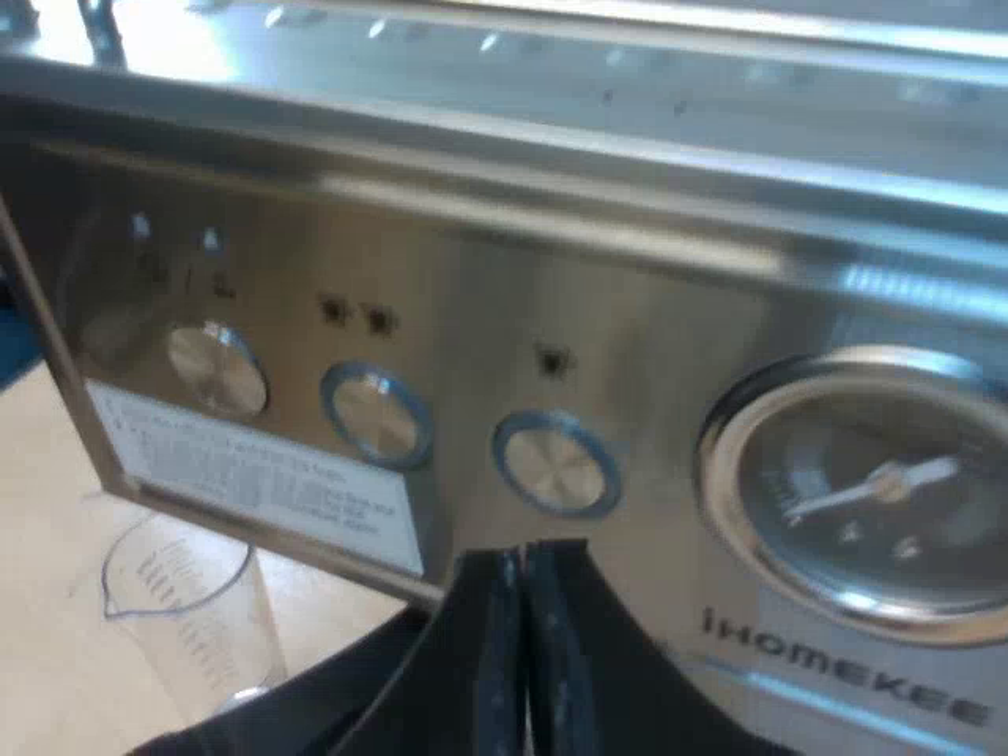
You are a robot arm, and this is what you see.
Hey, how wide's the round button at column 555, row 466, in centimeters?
It's about 2 centimeters across.

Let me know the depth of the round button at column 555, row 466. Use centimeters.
Depth: 14 centimeters.

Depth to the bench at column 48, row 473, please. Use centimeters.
I'd estimate 54 centimeters.

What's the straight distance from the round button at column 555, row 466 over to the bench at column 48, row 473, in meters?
0.48 meters

